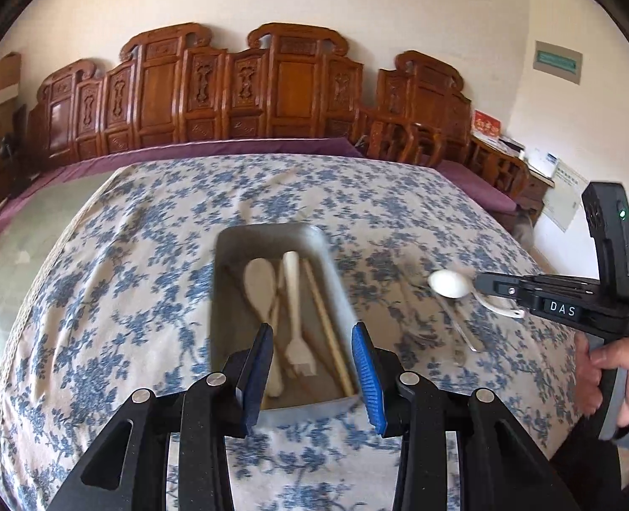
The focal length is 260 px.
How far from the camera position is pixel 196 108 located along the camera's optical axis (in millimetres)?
1036

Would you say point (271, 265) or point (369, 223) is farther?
point (369, 223)

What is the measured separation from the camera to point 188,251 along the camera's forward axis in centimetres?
32.7

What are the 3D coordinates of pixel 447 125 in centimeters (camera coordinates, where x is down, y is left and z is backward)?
(-83.2, -83.8, -133.1)

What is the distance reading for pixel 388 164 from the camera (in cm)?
72.7

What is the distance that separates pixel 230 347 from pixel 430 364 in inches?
8.19

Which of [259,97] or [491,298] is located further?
[259,97]

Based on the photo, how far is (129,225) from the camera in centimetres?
34.9

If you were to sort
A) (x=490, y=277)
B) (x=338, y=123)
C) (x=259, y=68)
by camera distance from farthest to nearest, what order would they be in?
(x=338, y=123) > (x=259, y=68) > (x=490, y=277)

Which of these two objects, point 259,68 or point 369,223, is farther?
point 259,68

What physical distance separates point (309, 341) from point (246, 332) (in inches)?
2.53

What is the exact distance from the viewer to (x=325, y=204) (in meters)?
0.47

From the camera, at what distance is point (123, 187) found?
1.460ft

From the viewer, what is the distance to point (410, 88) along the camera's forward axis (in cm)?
119.6

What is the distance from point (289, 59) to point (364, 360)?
1.39 m

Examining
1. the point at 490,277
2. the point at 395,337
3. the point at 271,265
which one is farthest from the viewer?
the point at 271,265

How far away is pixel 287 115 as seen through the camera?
116.2 centimetres

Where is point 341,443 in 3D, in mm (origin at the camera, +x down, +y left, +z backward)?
(155, -23, -172)

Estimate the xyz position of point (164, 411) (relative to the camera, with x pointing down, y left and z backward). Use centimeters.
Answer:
(5.0, 4.9, -6.2)

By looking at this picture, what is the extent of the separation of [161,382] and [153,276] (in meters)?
0.15

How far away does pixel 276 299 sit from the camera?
278 mm

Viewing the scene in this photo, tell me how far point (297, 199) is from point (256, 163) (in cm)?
20.7

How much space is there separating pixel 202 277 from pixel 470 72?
196.0cm
